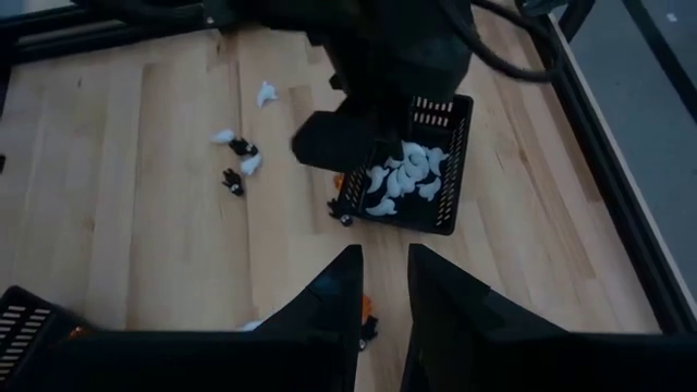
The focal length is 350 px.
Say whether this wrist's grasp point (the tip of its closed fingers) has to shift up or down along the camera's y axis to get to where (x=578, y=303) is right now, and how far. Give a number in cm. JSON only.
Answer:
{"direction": "down", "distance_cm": 8.6}

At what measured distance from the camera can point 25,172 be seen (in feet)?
1.46

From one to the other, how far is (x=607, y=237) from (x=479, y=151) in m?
0.16

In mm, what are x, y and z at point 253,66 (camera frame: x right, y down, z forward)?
(-130, -175, 479)

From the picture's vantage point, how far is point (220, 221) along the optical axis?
0.40 meters

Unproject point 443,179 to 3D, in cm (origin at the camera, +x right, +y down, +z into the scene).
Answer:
(10.3, -1.9, 39.3)

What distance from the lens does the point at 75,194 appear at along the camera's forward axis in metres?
0.43

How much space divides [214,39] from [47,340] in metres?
0.41

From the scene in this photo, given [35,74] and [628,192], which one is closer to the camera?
[628,192]

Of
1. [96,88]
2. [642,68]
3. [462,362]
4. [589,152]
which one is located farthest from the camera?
[642,68]

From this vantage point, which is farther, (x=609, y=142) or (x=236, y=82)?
(x=236, y=82)

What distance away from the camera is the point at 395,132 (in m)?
0.31

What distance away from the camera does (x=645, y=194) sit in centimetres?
128.4

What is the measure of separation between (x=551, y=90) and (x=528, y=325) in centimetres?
45.6

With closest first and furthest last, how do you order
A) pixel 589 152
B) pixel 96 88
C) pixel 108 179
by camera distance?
pixel 589 152 < pixel 108 179 < pixel 96 88

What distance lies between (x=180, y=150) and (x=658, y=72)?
1.86 metres

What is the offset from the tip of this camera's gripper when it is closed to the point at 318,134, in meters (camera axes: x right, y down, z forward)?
(-0.034, -0.065, 0.160)

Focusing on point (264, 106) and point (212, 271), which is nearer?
point (212, 271)

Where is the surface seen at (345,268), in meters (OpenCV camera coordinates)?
(-0.001, 0.018, 0.087)

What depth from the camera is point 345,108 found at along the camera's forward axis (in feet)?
0.93

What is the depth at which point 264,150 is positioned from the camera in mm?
433

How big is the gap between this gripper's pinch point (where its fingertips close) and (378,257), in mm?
273

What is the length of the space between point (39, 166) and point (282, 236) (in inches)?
13.15

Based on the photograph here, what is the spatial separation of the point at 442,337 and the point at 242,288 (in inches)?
13.02

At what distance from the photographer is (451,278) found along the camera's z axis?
8.1cm

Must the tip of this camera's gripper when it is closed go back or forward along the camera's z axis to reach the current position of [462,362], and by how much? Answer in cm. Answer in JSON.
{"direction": "back", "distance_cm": 3.9}

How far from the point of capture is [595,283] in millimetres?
352
